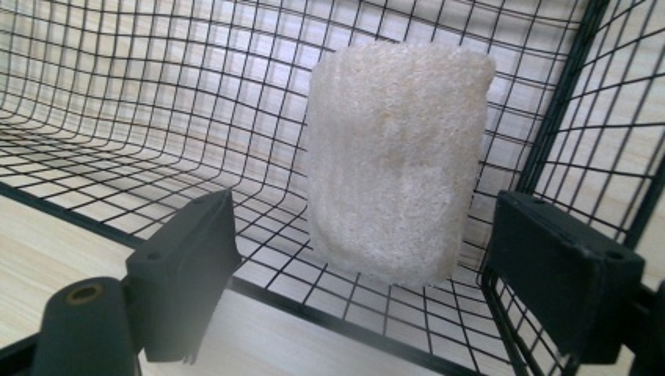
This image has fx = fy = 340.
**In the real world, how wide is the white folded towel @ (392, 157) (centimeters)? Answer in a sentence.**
The span of the white folded towel @ (392, 157) from edge to edge is 6 cm.

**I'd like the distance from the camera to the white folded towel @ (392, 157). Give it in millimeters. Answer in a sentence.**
From the viewpoint of this photo, the white folded towel @ (392, 157) is 107 mm away.

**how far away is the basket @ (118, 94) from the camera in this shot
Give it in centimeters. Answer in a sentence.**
From the lens, the basket @ (118, 94) is about 21 cm away.

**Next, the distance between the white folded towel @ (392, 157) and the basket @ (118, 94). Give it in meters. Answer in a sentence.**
As the crow flies, the white folded towel @ (392, 157) to the basket @ (118, 94) is 0.19 m.

